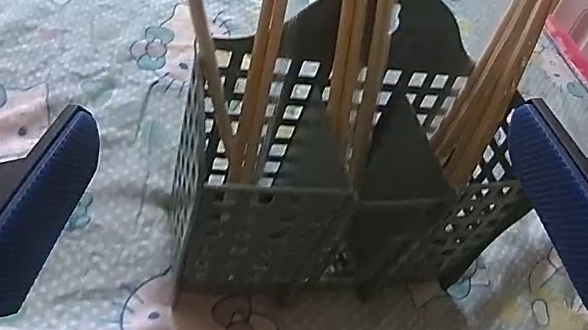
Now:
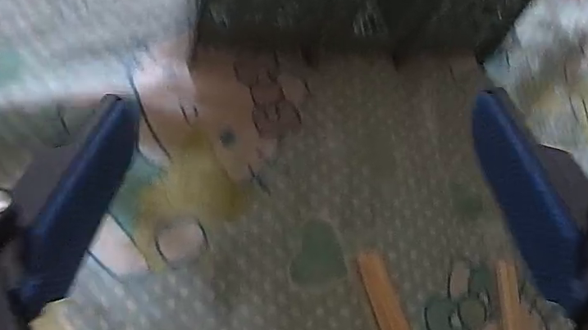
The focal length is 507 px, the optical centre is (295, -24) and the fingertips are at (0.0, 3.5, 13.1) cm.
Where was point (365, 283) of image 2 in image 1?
out of view
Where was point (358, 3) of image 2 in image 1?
[324, 261]
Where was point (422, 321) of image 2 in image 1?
out of view
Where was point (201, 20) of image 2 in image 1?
[182, 271]
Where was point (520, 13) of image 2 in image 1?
[483, 246]
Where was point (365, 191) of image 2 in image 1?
out of view
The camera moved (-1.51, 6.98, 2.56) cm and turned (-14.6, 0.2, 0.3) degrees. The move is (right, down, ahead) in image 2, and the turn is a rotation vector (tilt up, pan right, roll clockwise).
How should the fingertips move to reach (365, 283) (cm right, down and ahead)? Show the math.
Same point in image 1: out of view, so can't triangulate
Depth by eye ~ 16.8 cm
Right of the camera ~ 2.7 cm
Down from the camera ~ 11.8 cm
From the fingertips = (right, down, depth) - fingertips = (2.7, 11.8, 16.8) - (0.0, 3.5, 13.1) = (2.7, 8.3, 3.7) cm
Would closing now pinch that exact spot? no
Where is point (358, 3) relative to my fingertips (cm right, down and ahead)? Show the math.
Same point in image 1: (324, 261)
Lens distortion: too large to triangulate
Depth by eye ~ 22.4 cm
Right of the camera = (x - centre x) * depth / focal length = (358 - 295) * 22.4 / 507 = 2.8 cm
Down from the camera = (y - centre y) * depth / focal length = (3 - (-24)) * 22.4 / 507 = 1.2 cm
From the fingertips = (right, down, depth) - fingertips = (2.8, 1.2, 22.4) - (0.0, 3.5, 13.1) = (2.8, -2.3, 9.3) cm
Would closing now pinch that exact spot? no
